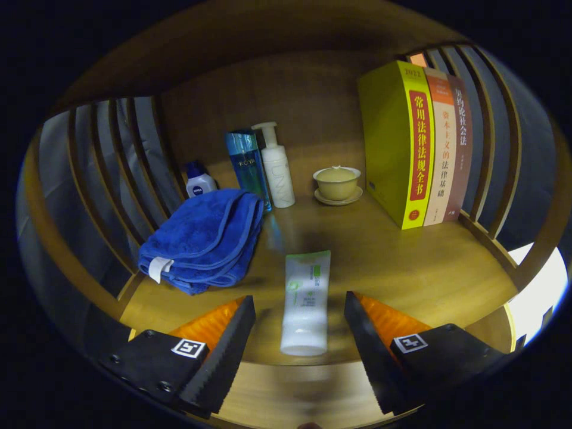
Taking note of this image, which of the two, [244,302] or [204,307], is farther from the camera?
[204,307]

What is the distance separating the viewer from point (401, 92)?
15.5 cm

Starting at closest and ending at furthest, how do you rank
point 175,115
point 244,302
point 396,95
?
point 244,302 < point 396,95 < point 175,115

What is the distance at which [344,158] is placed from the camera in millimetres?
398

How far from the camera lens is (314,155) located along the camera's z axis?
40.1 centimetres

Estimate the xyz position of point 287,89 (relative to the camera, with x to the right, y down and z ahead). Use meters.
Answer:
(-0.002, -0.295, 0.320)

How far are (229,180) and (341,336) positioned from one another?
41.9 centimetres

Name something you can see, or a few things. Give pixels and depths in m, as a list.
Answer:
- wooden countertop [417, 267]: 0.187 m
- blue cap [195, 168]: 0.389 m
- white pump bottle [276, 170]: 0.384 m
- tall blue bottle [249, 170]: 0.357 m
- folded blue towel [207, 238]: 0.238 m
- saucer [347, 201]: 0.352 m

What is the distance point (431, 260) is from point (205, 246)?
285mm

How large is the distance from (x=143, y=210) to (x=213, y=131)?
0.240 meters

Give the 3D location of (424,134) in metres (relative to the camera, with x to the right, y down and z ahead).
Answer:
(0.164, -0.113, 0.173)

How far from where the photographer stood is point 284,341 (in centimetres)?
12.1

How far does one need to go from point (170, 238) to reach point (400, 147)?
354 millimetres

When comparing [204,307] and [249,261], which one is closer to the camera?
[204,307]

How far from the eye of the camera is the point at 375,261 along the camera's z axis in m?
0.218

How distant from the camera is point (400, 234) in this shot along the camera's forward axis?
9.85 inches

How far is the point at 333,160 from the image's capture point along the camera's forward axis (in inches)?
15.89

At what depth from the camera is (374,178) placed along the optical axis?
13.54 inches
